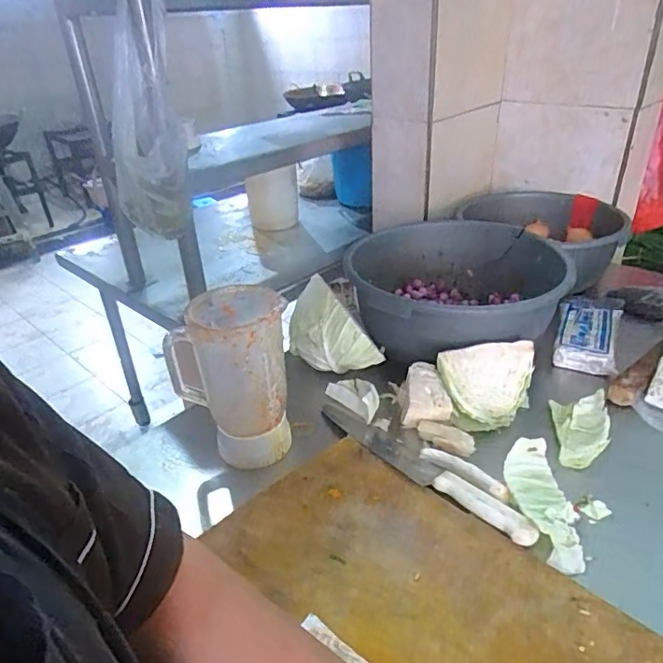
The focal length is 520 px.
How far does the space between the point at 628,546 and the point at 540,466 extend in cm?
12.7

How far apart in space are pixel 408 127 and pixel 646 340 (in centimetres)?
61.5

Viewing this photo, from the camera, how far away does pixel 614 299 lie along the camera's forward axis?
3.283 ft

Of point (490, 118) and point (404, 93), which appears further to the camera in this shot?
point (490, 118)

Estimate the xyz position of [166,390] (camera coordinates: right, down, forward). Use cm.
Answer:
(-70.2, 25.3, 222.9)

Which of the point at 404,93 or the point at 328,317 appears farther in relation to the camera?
the point at 404,93

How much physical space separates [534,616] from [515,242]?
67.1 centimetres

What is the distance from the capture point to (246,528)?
23.41 inches

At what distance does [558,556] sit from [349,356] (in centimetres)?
39.2

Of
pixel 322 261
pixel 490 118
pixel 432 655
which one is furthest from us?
pixel 322 261

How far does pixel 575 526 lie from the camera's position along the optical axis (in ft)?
1.95

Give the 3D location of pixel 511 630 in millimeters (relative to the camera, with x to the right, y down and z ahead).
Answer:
(166, 277, 484)

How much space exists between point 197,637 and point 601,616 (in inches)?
15.06

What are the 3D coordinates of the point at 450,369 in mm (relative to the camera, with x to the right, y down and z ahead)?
(170, 54, 748)

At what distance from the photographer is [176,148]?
823 mm

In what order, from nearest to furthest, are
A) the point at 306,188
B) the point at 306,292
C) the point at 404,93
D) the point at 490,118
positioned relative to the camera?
the point at 306,292, the point at 404,93, the point at 490,118, the point at 306,188

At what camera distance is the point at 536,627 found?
19.13 inches

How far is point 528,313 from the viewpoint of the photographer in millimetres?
730

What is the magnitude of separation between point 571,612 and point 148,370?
7.014 feet

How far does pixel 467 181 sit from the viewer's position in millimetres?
1287

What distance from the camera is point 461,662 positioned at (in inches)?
18.19

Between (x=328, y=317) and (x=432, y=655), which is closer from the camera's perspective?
(x=432, y=655)

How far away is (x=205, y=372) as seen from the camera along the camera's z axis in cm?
65.1
